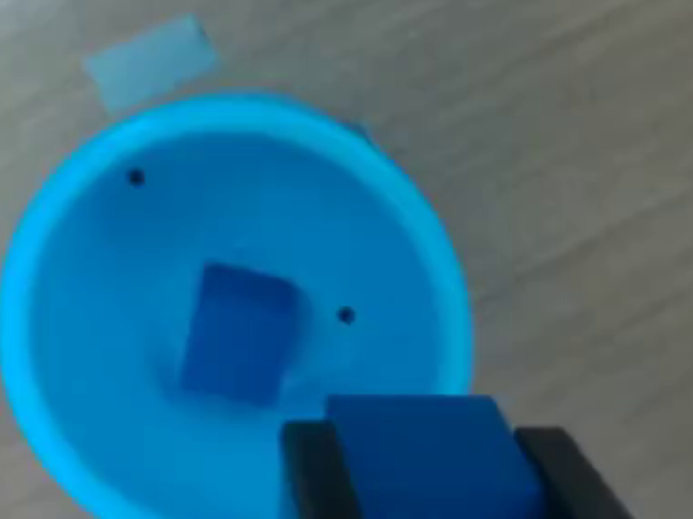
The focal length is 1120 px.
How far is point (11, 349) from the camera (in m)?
0.240
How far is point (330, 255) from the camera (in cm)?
29.8
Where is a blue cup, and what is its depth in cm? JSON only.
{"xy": [103, 340], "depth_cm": 27.6}
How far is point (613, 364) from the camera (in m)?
0.305
